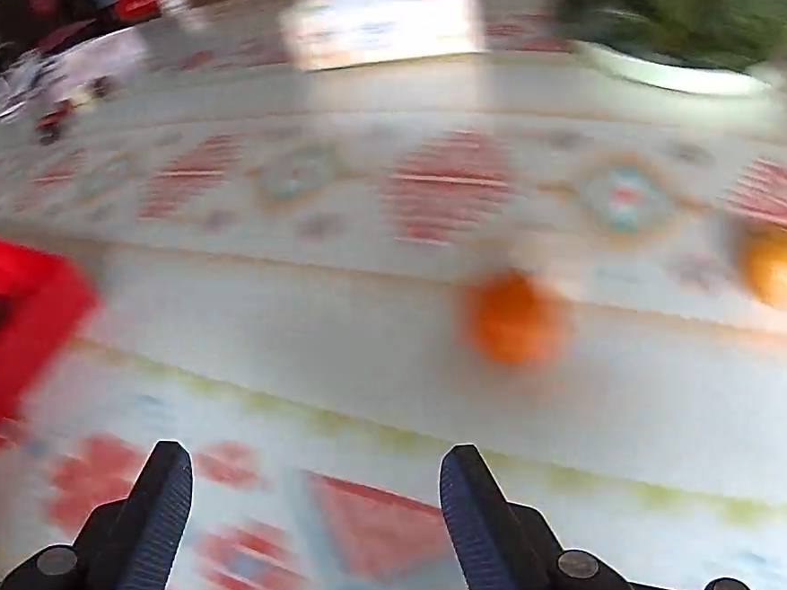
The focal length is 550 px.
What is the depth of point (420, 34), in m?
0.361
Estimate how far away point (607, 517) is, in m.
0.146
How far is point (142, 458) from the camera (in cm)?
21.9
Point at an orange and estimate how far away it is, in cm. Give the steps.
Position in the image: (512, 317)
Edges: (513, 269), (513, 364)
Span in the image = 364 - 269 = 95 px
Actual span ≈ 3.3 cm
Depth = focal length × actual span / span in the image = 550 × 3.3 / 95 = 19.1 cm
